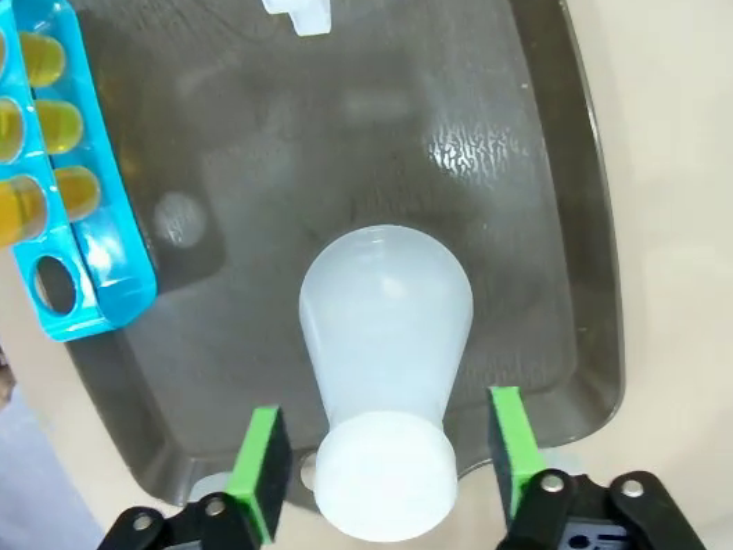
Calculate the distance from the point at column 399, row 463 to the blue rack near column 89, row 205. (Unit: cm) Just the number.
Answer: 18.6
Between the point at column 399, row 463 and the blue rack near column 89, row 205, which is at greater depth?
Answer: blue rack near column 89, row 205
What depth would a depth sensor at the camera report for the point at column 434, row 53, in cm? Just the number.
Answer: 21.6
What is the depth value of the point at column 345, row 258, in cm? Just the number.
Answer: 21.6
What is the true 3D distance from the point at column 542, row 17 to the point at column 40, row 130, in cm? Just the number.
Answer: 22.6
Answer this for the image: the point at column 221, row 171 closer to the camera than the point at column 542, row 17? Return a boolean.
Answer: False
